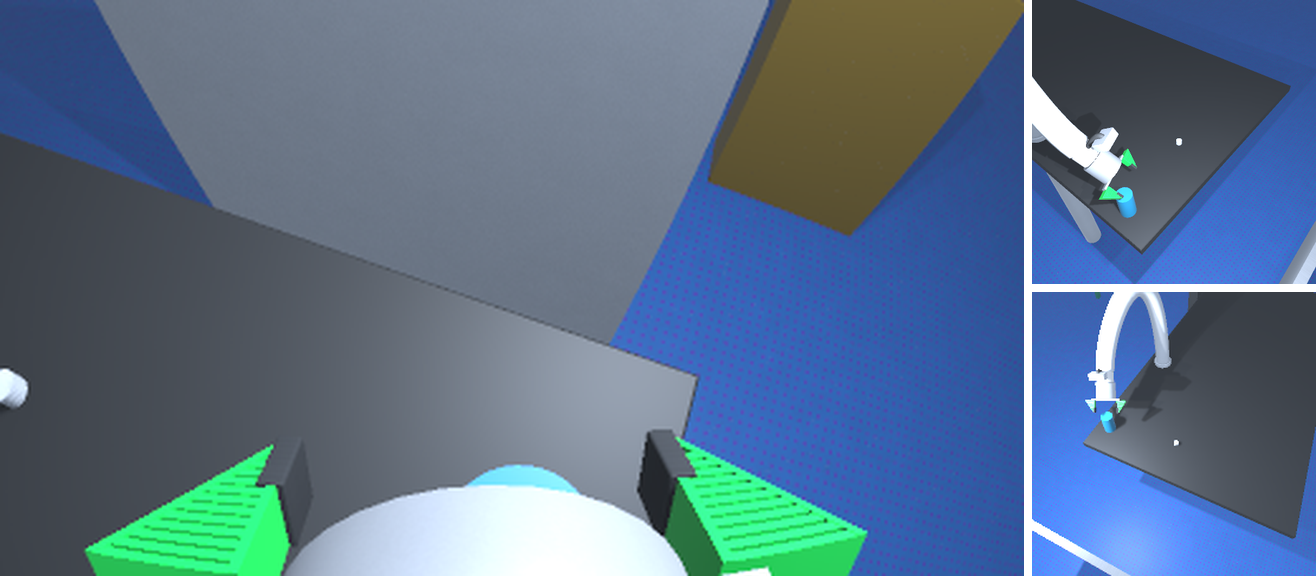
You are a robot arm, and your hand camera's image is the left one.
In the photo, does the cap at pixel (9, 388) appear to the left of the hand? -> yes
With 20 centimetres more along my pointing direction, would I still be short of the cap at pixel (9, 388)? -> no
